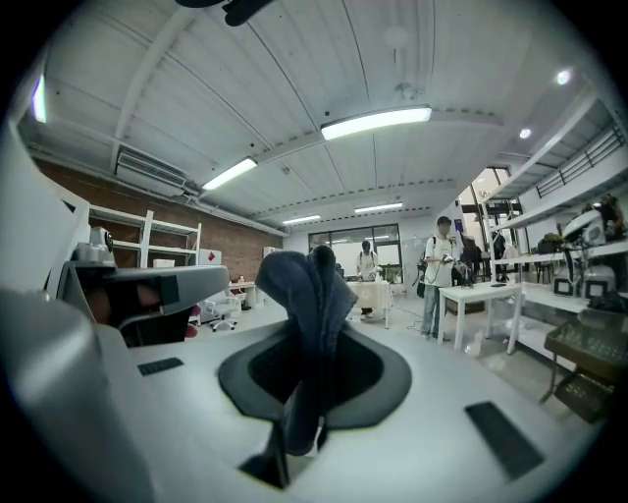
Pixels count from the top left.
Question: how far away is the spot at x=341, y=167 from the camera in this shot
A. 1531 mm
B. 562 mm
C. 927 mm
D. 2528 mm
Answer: D

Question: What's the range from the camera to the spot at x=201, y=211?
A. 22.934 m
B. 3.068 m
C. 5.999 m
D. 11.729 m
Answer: B

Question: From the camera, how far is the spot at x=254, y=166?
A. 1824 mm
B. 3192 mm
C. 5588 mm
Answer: A

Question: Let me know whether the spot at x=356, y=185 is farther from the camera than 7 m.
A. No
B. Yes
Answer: A

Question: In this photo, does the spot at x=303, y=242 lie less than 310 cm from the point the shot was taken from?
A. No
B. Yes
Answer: A

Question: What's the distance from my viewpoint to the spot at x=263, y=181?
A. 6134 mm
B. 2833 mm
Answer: B

